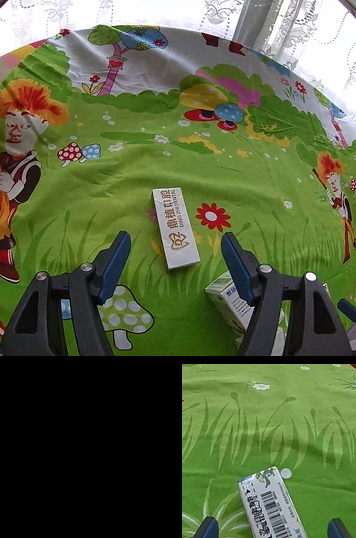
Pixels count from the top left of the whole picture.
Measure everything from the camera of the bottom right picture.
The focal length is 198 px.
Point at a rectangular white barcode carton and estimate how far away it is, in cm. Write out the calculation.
Position in the image: (275, 521)
Opposite edges: (251, 530), (296, 511)
Span in the image = sqrt((296 - 251)^2 + (530 - 511)^2) = 49 px
Real span ≈ 3.3 cm
Depth = focal length * real span / span in the image = 198 * 3.3 / 49 = 13.3 cm
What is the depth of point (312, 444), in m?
0.185
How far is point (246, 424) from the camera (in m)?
0.203
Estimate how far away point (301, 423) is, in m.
0.199
